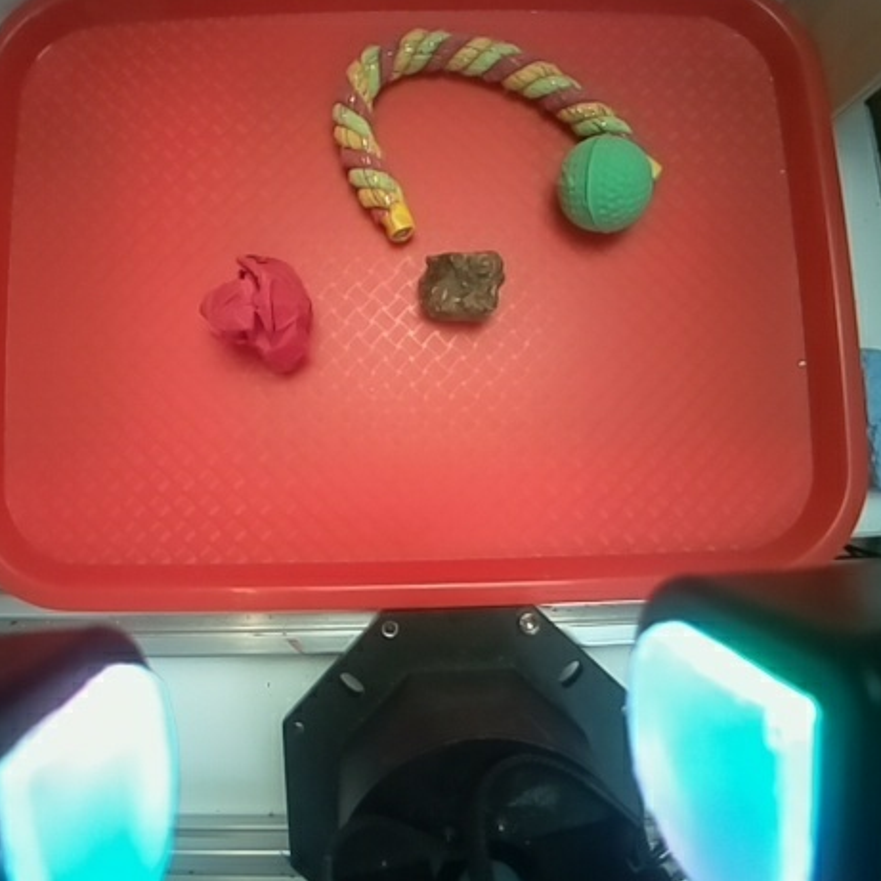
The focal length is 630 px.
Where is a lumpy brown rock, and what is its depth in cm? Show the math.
Position in the image: (459, 287)
Endpoints: (417, 287), (499, 287)
Size in pixels = 499 - 417 = 82 px
True size ≈ 3.6 cm
Distance from the camera = focal length * true size / size in pixels = 630 * 3.6 / 82 = 27.7 cm
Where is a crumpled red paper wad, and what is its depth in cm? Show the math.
Position in the image: (258, 314)
Endpoints: (224, 284), (309, 335)
Size in pixels = sqrt((309 - 224)^2 + (335 - 284)^2) = 99 px
True size ≈ 4.0 cm
Distance from the camera = focal length * true size / size in pixels = 630 * 4.0 / 99 = 25.5 cm
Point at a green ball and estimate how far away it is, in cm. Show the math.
Position in the image: (602, 182)
Endpoints: (591, 232), (620, 137)
Size in pixels = sqrt((620 - 591)^2 + (232 - 137)^2) = 99 px
True size ≈ 4.2 cm
Distance from the camera = focal length * true size / size in pixels = 630 * 4.2 / 99 = 26.7 cm
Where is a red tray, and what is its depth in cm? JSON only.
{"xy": [404, 555], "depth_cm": 28.2}
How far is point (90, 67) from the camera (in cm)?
29.5
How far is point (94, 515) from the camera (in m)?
0.280
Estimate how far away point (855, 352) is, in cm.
27.8
